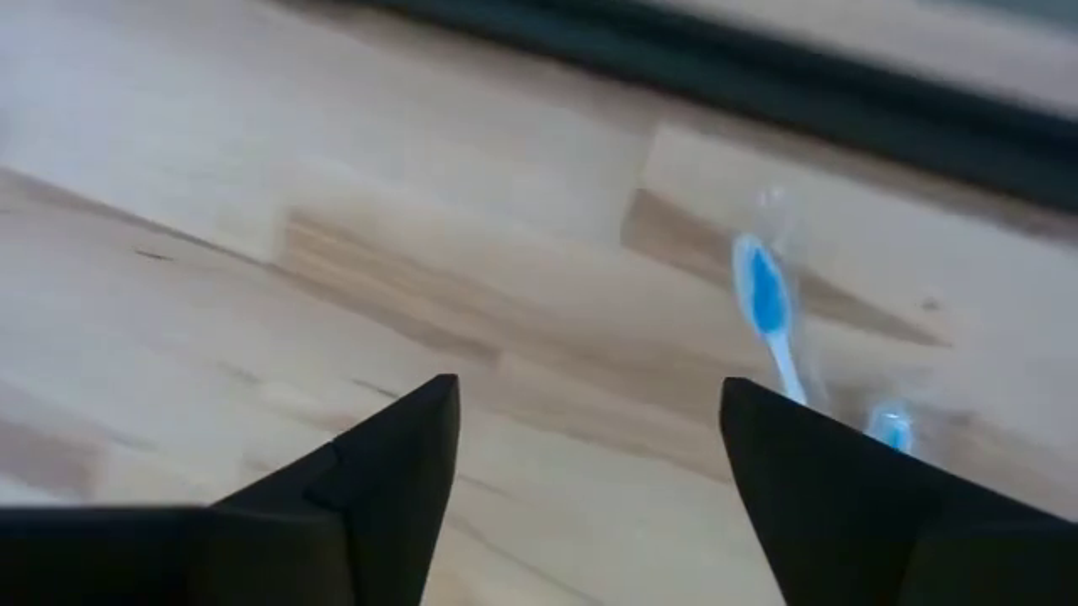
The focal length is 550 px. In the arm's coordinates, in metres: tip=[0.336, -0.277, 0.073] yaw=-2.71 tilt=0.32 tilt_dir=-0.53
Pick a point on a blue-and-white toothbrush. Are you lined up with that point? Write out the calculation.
Blue-and-white toothbrush: pixel (765, 302)
Where the gripper would land: (614, 336)
Offset right in the image: about 0.048 m
Offset up in the image: about 0.013 m
Image right, in the arm's axes = (cos(yaw), sin(yaw)) = (cos(-2.71), sin(-2.71)) = (-0.908, -0.418)
Image up, in the arm's axes = (-sin(yaw), cos(yaw)) = (0.418, -0.908)
Move = offset right * image right + offset up * image up = 0.048 * (-0.908, -0.418) + 0.013 * (0.418, -0.908) = (-0.038, -0.032) m
New position = tip + move = (0.336, -0.277) + (-0.038, -0.032) = (0.298, -0.309) m
Length of the move = sqrt((-0.038)^2 + (-0.032)^2) = 0.050 m
Lined up (within 0.02 m)? 0.050 >= 0.02, so no
